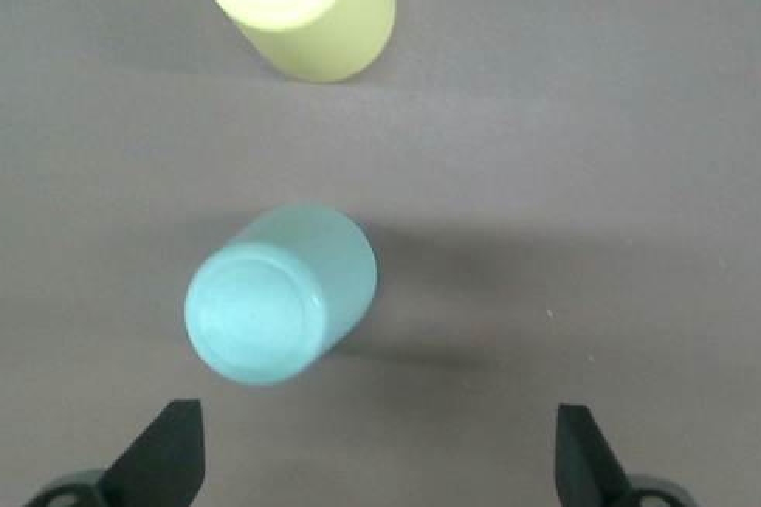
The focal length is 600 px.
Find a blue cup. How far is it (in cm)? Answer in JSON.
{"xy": [289, 287], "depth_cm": 22.8}
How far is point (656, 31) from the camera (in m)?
0.296
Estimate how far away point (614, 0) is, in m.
0.295
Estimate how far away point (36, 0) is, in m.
0.304
